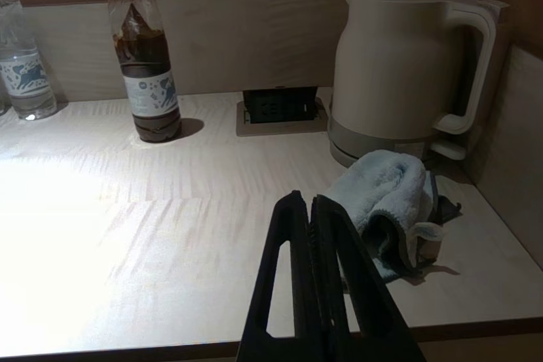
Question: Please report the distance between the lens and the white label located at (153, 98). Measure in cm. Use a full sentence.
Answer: The camera sees the white label located at (153, 98) at a depth of 54.9 cm.

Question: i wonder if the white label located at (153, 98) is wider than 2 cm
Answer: yes

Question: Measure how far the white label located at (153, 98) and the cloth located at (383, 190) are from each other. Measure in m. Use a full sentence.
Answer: Taking depth into account, the white label located at (153, 98) and the cloth located at (383, 190) are 0.336 m apart.

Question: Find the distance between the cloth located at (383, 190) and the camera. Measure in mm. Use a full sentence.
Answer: The cloth located at (383, 190) lies at roughly 380 mm from the camera.

